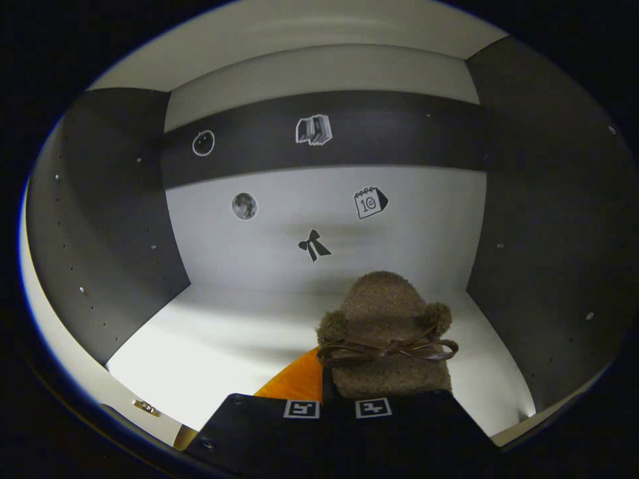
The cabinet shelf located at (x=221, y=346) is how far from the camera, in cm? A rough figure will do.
21 centimetres
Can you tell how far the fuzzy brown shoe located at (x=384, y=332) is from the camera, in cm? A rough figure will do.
11 centimetres
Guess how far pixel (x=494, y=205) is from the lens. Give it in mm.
201 millimetres
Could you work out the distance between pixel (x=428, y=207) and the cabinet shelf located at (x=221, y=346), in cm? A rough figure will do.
33 centimetres
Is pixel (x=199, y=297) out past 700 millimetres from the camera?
nope
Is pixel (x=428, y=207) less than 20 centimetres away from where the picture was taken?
nope
